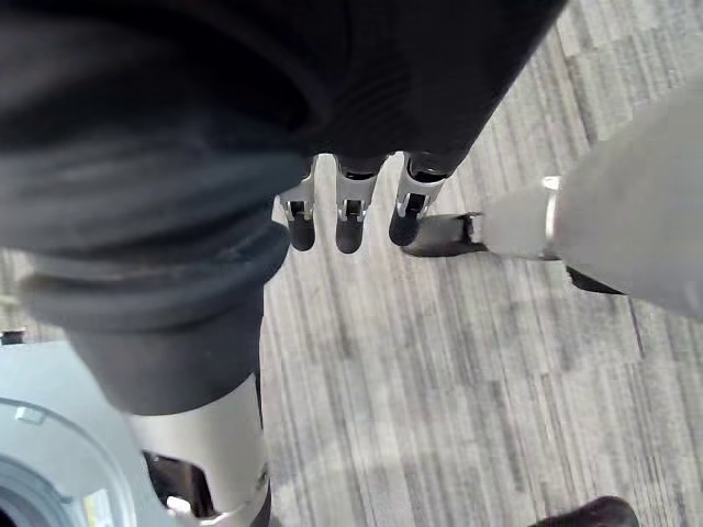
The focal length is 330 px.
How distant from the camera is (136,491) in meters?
0.496

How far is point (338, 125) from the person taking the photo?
0.070 meters

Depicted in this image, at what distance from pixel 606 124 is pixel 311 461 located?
0.765m

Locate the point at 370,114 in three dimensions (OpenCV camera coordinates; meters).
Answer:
(0.006, -0.033, 0.068)

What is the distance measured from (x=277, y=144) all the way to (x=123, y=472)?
0.619 meters

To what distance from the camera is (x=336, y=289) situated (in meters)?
0.620

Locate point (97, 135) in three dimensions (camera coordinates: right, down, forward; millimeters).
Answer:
(-27, -15, 36)

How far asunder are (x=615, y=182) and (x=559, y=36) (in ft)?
1.765

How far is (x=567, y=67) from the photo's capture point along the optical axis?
0.543m

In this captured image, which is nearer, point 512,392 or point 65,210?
point 65,210

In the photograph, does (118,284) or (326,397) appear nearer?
(118,284)

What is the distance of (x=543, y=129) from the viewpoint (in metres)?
0.546

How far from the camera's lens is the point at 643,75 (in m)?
0.513

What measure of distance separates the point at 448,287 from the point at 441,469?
1.024 feet

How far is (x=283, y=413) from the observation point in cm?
64.4

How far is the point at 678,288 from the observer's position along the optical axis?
15.1 cm

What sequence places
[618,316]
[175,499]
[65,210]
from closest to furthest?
[65,210] < [175,499] < [618,316]

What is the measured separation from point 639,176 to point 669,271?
0.175ft

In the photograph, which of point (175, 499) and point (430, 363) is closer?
point (175, 499)

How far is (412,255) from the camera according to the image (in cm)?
58.5

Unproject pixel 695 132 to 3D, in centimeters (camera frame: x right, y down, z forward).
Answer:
(15.1, -6.1, 13.8)

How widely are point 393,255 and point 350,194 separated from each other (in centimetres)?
45.3

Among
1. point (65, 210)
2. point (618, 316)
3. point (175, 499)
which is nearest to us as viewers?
point (65, 210)
